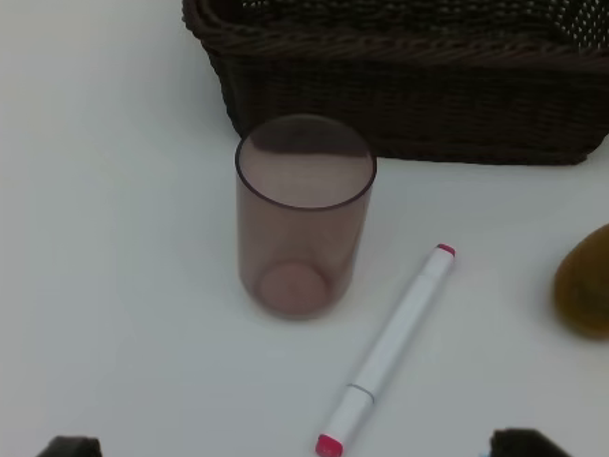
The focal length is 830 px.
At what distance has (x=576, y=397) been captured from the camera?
45.8cm

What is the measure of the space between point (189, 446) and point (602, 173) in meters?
0.344

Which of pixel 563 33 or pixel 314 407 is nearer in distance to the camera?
pixel 314 407

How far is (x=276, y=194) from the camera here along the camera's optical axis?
0.433 metres

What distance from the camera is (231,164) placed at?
0.562 m

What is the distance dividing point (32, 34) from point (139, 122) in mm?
133

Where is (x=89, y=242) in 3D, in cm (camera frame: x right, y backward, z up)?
(-13.2, -50.3, -0.8)

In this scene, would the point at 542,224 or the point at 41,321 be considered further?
the point at 542,224

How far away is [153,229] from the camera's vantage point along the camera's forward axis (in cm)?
51.5

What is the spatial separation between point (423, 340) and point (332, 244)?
94 mm

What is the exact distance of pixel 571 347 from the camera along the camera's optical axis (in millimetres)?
480

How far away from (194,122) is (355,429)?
26.3 cm

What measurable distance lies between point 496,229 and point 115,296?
24.4 cm

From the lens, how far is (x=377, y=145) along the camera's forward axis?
56.4cm

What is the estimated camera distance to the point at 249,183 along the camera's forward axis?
16.12 inches

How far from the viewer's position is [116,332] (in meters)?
0.461

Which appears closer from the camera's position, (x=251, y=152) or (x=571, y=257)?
(x=251, y=152)

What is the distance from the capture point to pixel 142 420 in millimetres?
425

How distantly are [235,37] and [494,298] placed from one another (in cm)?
21.6

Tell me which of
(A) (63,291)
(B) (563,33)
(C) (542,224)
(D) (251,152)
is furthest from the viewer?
(B) (563,33)

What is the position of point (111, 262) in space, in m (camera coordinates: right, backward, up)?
(-0.116, -0.494, -0.021)

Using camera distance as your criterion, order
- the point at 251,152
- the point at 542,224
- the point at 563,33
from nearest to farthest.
the point at 251,152 → the point at 542,224 → the point at 563,33

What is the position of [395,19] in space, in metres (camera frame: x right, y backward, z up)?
(0.072, -0.675, 0.167)
